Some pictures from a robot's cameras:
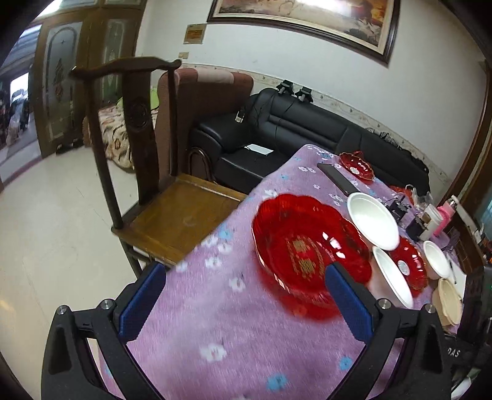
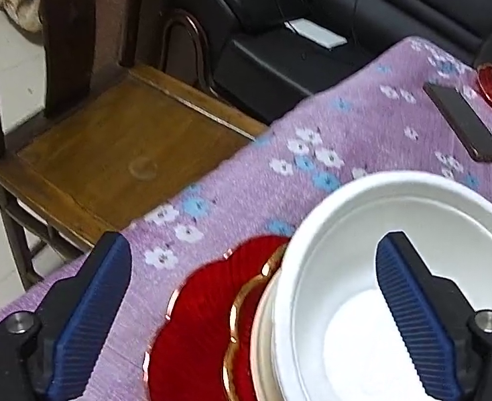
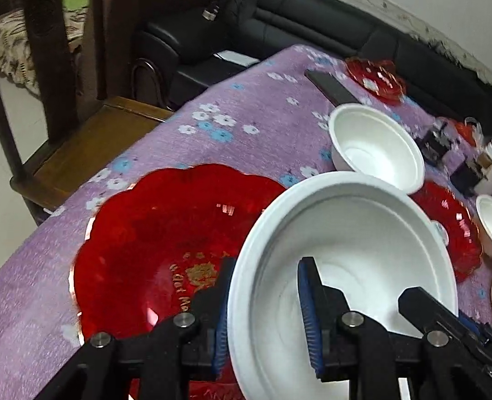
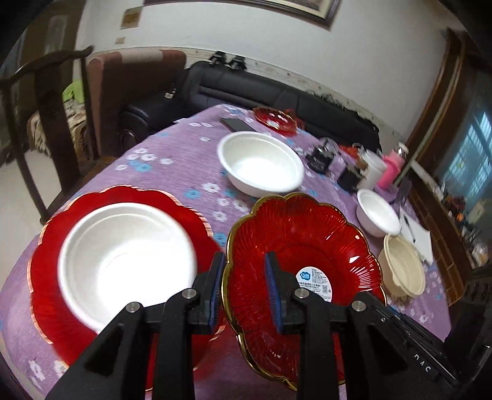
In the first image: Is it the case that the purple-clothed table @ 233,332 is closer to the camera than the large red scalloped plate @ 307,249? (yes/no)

yes

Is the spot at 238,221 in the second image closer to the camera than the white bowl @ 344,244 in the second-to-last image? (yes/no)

no

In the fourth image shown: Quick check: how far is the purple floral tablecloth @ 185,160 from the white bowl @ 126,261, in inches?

around 8.2 inches

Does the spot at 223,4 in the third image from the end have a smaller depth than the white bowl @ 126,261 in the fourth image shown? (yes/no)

no

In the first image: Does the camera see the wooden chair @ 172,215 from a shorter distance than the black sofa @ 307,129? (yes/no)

yes

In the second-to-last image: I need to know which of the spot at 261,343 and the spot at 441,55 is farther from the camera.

the spot at 441,55

